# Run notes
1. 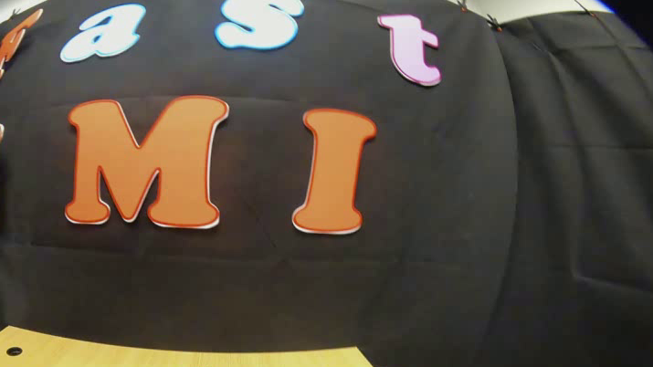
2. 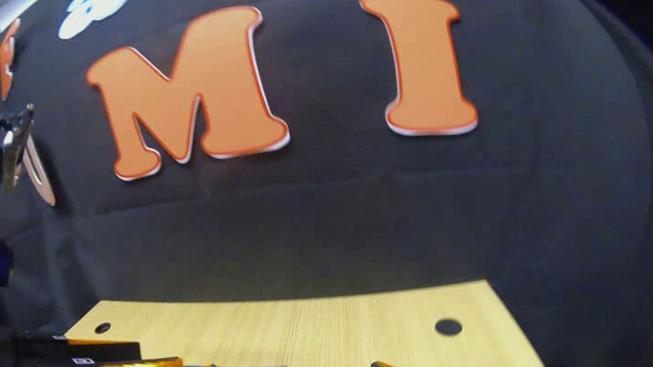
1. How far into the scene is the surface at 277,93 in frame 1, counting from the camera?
57.8 cm.
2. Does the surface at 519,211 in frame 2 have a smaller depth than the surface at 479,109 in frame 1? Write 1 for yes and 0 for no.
1
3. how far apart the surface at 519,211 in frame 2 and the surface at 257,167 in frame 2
53.7 cm.
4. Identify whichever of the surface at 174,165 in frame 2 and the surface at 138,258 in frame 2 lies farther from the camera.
The surface at 138,258 in frame 2.
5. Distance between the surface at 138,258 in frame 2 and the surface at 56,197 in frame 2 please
28.3 cm.
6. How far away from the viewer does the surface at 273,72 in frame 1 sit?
57.4 cm.
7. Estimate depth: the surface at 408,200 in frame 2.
50.7 cm.
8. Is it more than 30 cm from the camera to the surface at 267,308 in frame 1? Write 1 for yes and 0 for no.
1
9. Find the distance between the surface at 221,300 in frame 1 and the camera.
57.0 cm.
